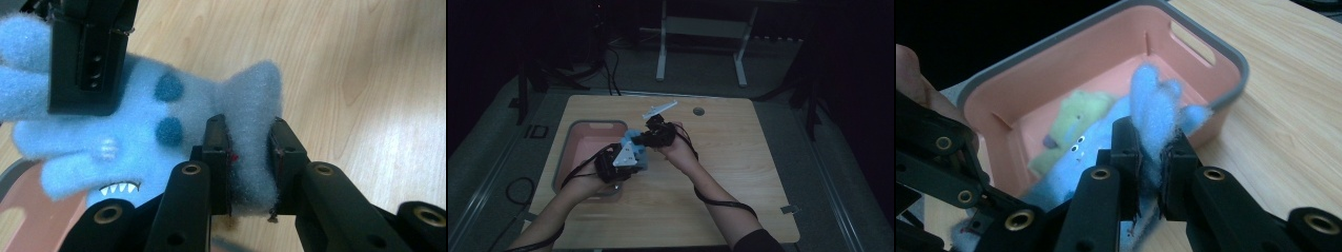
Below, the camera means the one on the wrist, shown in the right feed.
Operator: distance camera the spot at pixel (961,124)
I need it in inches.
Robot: 3.7
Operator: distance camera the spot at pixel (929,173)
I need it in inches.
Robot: 3.4
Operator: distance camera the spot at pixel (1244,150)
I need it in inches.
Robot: 10.1
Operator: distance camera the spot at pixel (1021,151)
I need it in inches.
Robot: 12.3
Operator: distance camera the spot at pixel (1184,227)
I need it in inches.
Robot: 9.0
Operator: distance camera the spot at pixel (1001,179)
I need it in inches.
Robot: 10.0
